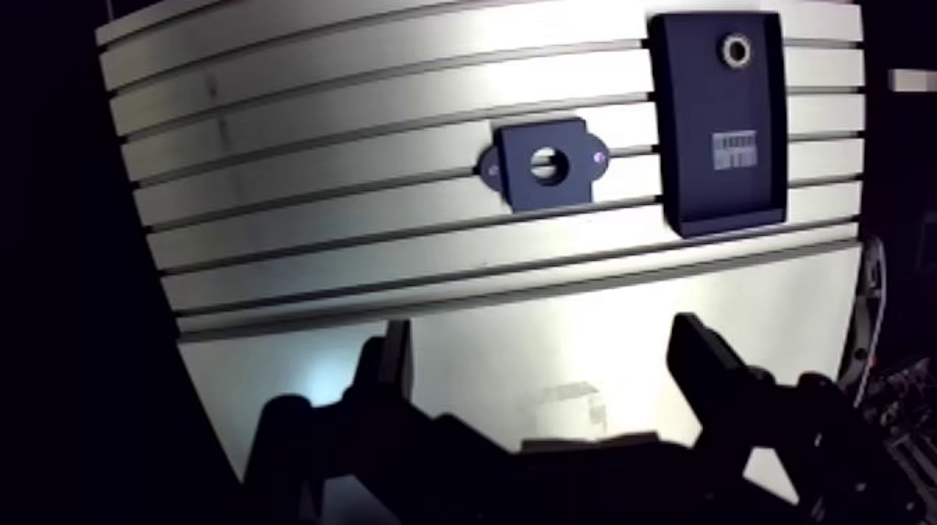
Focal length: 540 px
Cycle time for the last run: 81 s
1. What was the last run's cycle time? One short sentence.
The last run's cycle time was 81 s.
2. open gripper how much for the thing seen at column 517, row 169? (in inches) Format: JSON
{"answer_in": 3.0}
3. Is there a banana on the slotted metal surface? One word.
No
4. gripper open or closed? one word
Open
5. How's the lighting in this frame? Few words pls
Uneven, with glare and dark edges
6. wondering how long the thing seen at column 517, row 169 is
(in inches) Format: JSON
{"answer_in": 4.9}
